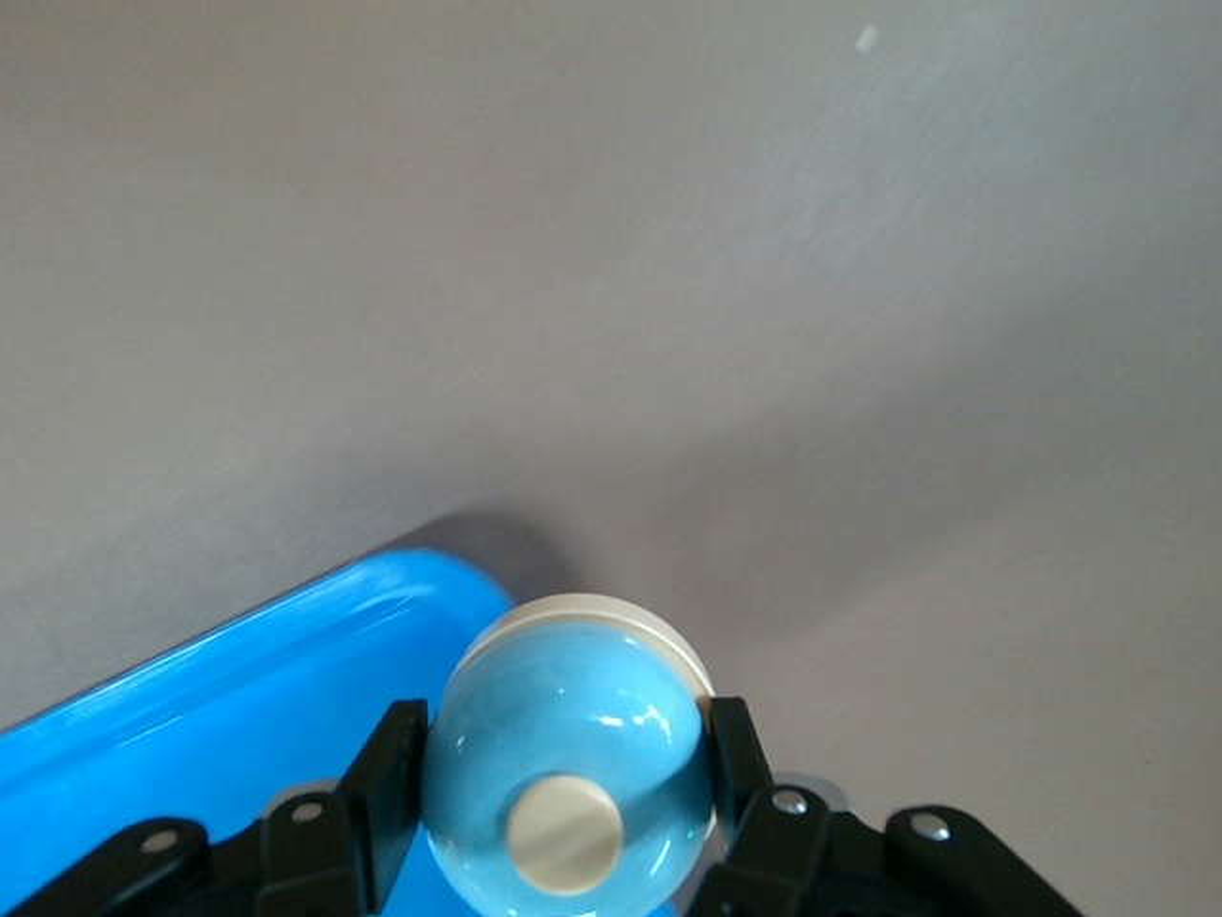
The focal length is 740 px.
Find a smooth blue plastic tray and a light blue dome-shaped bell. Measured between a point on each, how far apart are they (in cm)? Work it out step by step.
Smooth blue plastic tray: at (260, 707), depth: about 26.1 cm
Light blue dome-shaped bell: at (566, 793), depth: about 12.3 cm
Difference across the image: about 12.2 cm
Depth difference = 26.1 - 12.3 = 13.8 cm
Straight-line distance = sqrt(difference across the image^2 + depth difference^2) = sqrt(12.2^2 + 13.8^2) = 18.4 cm
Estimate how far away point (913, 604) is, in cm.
25.4
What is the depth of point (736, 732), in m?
0.14
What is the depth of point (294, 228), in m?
0.24
